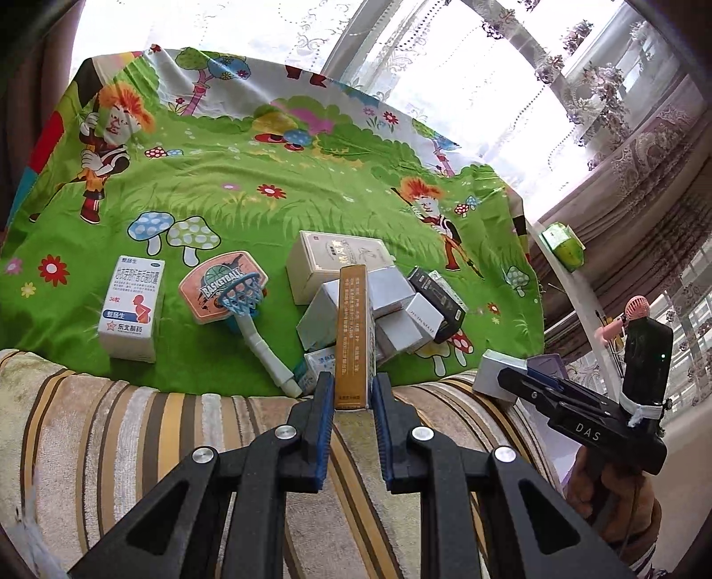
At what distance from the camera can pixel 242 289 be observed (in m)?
0.170

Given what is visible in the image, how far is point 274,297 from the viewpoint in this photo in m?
0.253

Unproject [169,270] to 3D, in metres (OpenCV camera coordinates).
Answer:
(-0.166, -0.034, 0.209)

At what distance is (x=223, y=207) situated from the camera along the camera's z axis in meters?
0.283

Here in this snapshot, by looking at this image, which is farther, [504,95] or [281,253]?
[504,95]

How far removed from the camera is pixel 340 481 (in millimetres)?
119

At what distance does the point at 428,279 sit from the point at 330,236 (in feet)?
0.426

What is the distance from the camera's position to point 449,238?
1.661ft

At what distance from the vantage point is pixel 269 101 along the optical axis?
0.409 m

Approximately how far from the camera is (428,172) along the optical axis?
0.581 metres

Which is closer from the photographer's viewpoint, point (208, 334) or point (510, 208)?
point (208, 334)

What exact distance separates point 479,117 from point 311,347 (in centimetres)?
80.1

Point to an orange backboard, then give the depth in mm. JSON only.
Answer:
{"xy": [225, 292], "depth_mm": 167}

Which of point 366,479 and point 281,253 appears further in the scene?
point 281,253

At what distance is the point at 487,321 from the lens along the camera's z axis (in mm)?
403

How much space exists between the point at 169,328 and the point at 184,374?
4.2cm

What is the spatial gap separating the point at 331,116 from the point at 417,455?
61.8 cm

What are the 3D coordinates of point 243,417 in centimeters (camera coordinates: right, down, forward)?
(-6.0, 6.1, 13.7)
